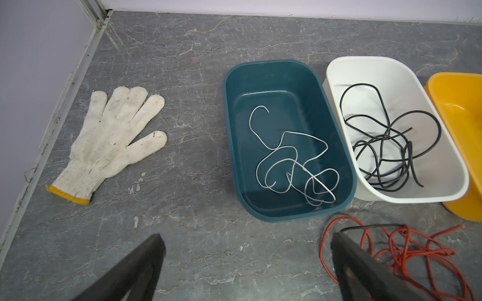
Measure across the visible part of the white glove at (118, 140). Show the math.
Actual size ~ 19.4 cm
Opposite edges: (95, 190), (143, 87)
Size in pixels = sqrt((143 - 95)**2 + (190 - 87)**2) = 114 px
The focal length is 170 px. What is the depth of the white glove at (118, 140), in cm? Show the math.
Depth = focal length * actual size / size in pixels = 170 * 19.4 / 114 = 28.9 cm
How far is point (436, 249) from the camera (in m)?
0.258
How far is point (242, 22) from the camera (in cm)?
43.9
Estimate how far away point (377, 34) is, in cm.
44.6
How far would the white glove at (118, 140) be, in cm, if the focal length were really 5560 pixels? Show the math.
Depth = focal length * actual size / size in pixels = 5560 * 19.4 / 114 = 946.2 cm
